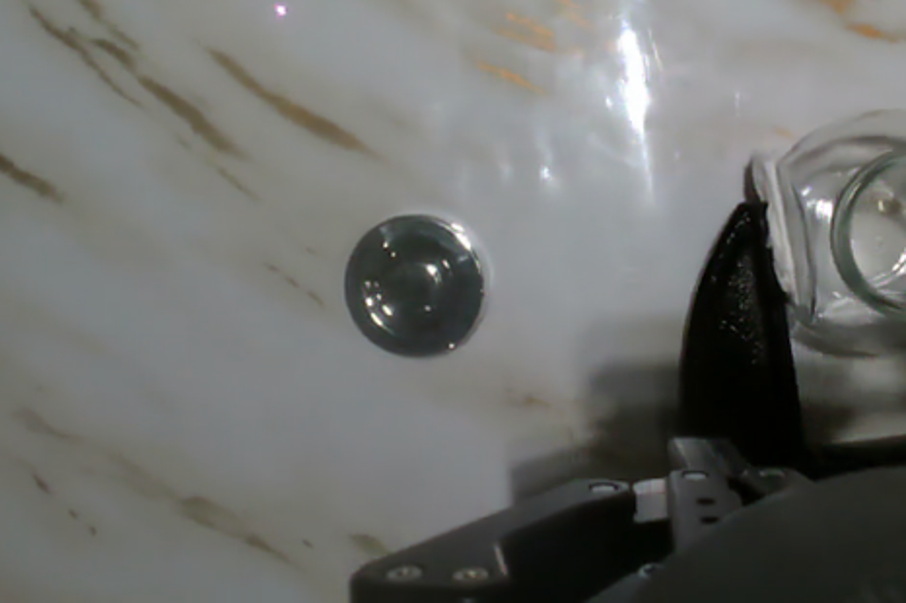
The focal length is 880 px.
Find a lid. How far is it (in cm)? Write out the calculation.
Position in the image: (415, 284)
Edge pixels: (415, 214), (415, 356)
Span in pixels = 356 - 214 = 142 px
Actual span ≈ 5.5 cm
Depth = focal length × actual span / span in pixels = 880 × 5.5 / 142 = 34.1 cm
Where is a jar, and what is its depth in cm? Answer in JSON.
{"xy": [903, 236], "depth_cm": 32.9}
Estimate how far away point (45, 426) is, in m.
0.356
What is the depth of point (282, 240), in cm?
34.6
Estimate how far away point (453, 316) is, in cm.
34.1
